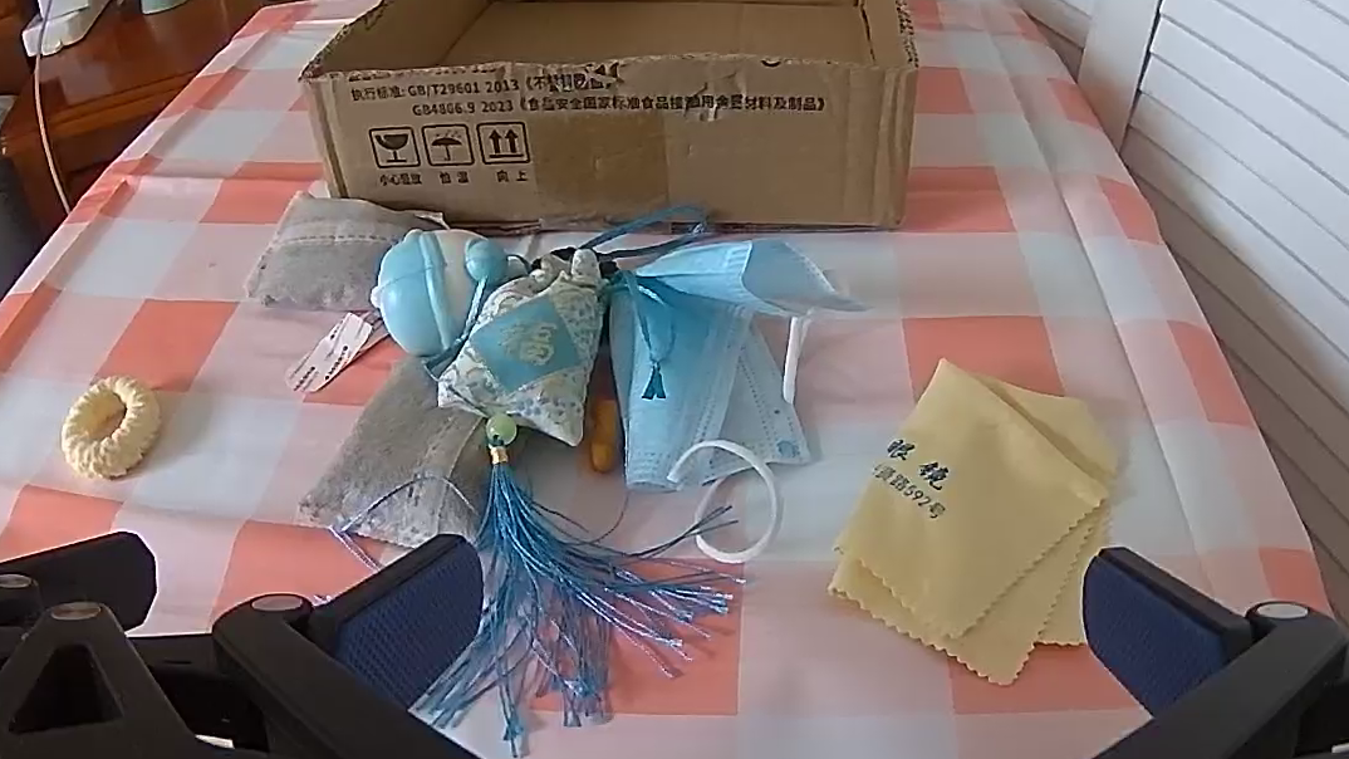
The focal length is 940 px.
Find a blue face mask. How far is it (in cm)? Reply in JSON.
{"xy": [695, 370], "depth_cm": 30.7}
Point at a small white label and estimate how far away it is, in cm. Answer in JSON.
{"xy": [353, 336], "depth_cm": 33.5}
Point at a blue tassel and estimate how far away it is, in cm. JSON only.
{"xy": [563, 597], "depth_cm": 25.5}
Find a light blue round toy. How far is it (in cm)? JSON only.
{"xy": [437, 279], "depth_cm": 30.6}
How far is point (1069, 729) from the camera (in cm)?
22.3
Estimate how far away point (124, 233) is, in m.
0.383
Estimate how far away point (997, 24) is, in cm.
58.8
